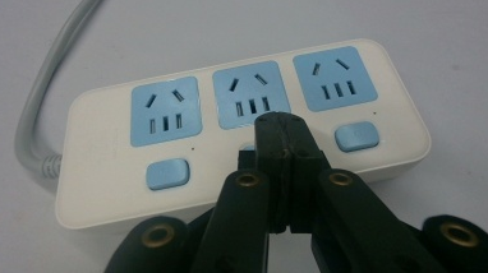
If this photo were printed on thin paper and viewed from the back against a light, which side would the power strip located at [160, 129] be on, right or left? right
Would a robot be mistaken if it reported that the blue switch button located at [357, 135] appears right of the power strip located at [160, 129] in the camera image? no
